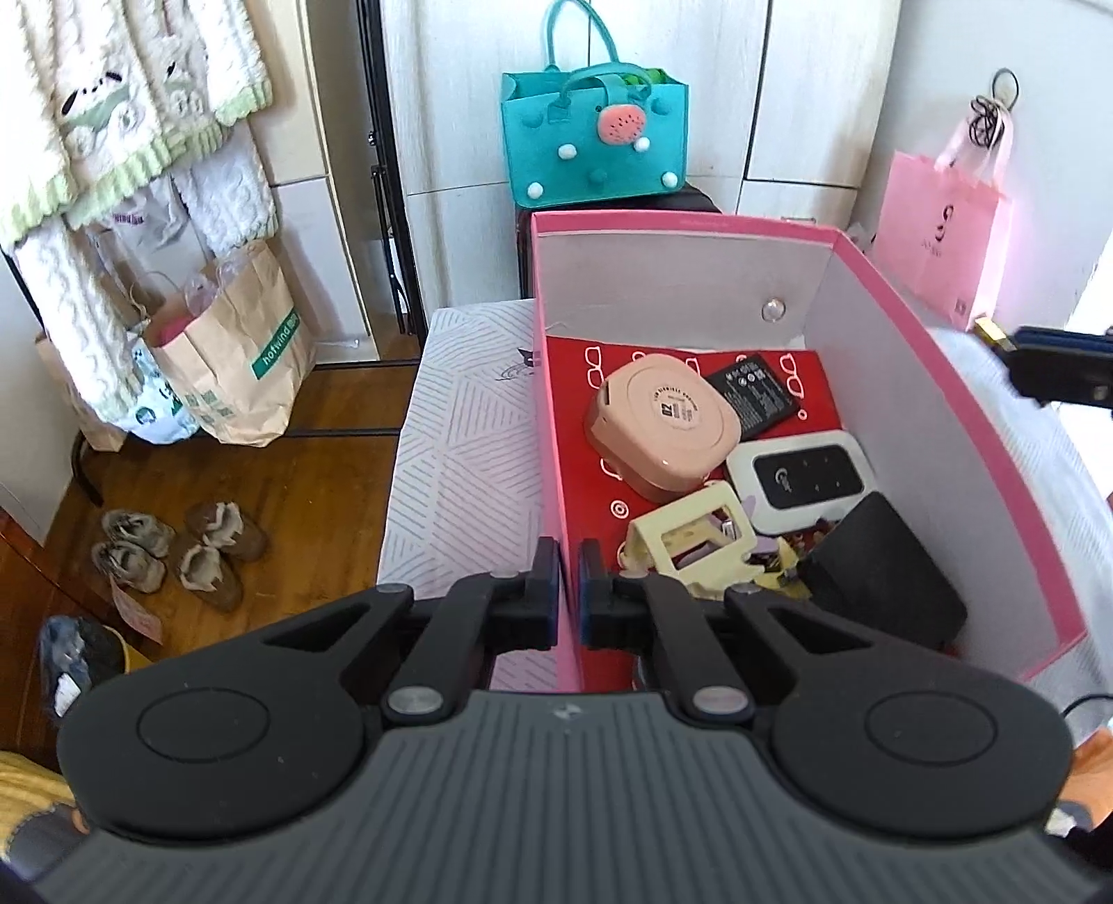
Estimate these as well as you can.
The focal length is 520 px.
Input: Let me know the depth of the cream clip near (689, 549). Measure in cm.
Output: About 21.2cm
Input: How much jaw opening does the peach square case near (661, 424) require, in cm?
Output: About 7.2cm
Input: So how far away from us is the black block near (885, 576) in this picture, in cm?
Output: About 19.9cm
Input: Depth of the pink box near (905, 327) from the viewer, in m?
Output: About 0.242m
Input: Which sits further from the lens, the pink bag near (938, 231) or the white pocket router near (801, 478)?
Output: The pink bag
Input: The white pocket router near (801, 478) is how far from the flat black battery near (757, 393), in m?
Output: About 0.064m
